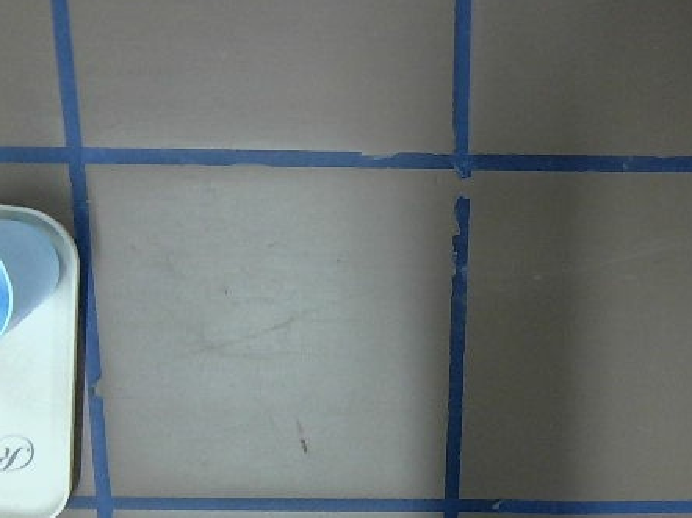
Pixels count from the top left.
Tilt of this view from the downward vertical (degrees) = 11
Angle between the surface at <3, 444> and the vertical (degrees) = 89
